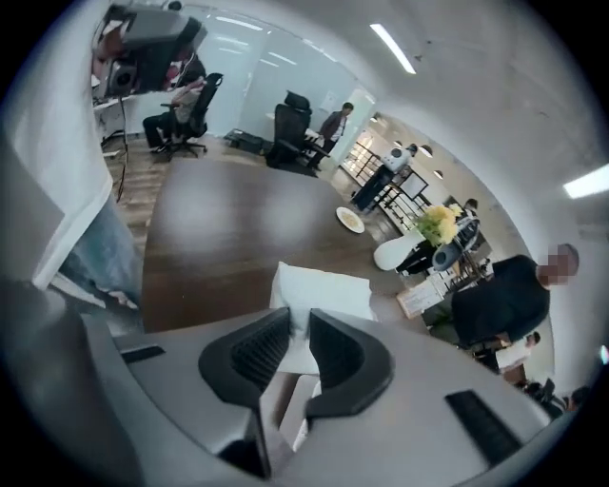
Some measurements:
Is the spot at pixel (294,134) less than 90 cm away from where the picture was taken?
No.

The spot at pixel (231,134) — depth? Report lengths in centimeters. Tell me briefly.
In camera coordinates, the spot at pixel (231,134) has a depth of 208.4 cm.

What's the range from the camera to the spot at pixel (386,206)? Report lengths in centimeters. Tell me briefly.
The distance between the lens and the spot at pixel (386,206) is 348.0 cm.

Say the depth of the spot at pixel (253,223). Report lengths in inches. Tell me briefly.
In camera coordinates, the spot at pixel (253,223) has a depth of 15.2 in.

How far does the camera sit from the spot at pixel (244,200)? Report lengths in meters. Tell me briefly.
The depth of the spot at pixel (244,200) is 0.421 m.

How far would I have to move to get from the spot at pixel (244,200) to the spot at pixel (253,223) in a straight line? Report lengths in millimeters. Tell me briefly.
The spot at pixel (244,200) and the spot at pixel (253,223) are 96 mm apart.

